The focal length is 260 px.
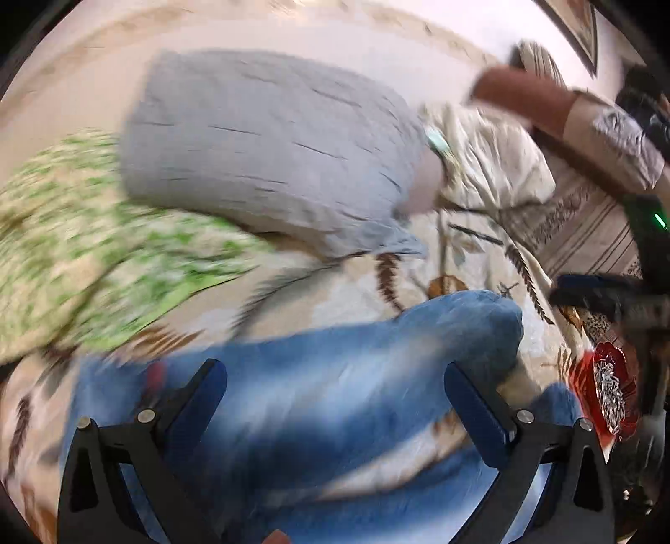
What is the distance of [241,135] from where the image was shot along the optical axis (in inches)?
12.54

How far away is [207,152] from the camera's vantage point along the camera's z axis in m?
0.308

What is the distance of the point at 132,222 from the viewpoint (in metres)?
0.304

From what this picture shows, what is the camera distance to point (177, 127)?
0.296 m

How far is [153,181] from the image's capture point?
0.303m

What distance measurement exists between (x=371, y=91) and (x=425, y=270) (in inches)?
14.01

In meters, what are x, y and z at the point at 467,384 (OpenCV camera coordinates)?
(0.052, 0.038, 0.086)

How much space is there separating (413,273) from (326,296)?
0.521 ft

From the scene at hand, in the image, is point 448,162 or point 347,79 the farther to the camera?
point 448,162

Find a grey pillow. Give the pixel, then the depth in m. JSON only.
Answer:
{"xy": [268, 142], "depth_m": 0.329}

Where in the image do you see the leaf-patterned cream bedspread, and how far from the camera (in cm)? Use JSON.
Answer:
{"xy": [482, 260], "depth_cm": 47.8}

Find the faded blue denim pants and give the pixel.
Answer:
(335, 377)

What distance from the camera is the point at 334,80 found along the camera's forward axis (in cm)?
35.9

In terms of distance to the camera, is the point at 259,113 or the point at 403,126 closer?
the point at 259,113

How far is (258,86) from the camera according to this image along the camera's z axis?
0.324 m

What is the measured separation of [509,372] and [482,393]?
24.7cm

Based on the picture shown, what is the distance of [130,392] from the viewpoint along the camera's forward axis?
0.607 ft

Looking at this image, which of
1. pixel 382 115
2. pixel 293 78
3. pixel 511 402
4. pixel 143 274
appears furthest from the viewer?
pixel 382 115

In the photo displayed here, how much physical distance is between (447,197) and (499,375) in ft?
1.605

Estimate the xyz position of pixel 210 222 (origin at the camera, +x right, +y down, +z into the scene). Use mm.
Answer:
(-191, -101, 357)
